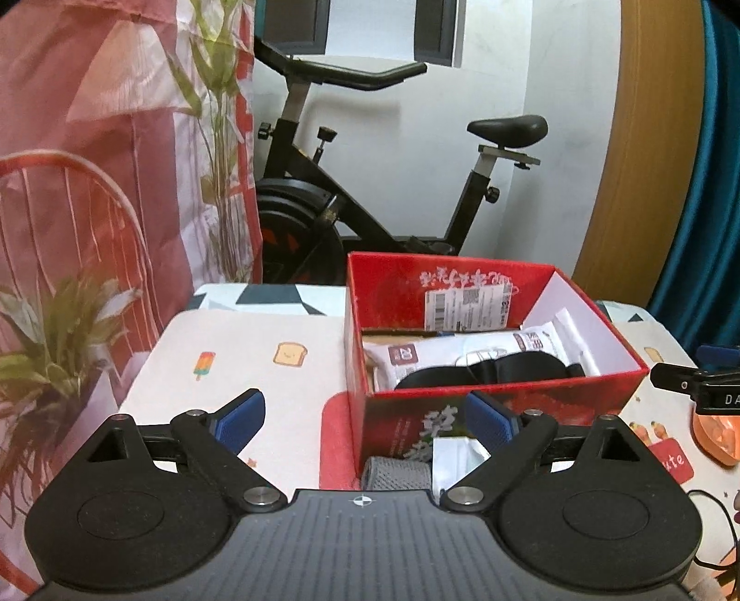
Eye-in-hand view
closest between the white cloth near (x=259, y=370) and the patterned curtain near (x=93, y=184): the patterned curtain
direct distance the black exercise bike near (x=339, y=198)–the point at (x=366, y=104): 41 cm
est. distance the red cardboard box near (x=597, y=398) to the black eye mask near (x=481, y=372): 13 cm
less depth (the black exercise bike near (x=339, y=198) vs the grey folded cloth near (x=396, y=474)): the grey folded cloth
Euclidean the grey folded cloth near (x=396, y=474)–the white cloth near (x=259, y=370): 23 cm
depth reading for the white soft packet near (x=463, y=352): 39 cm
distance camera to the red cardboard box near (x=597, y=398): 27 cm
the point at (x=587, y=117) camera distance: 69 cm
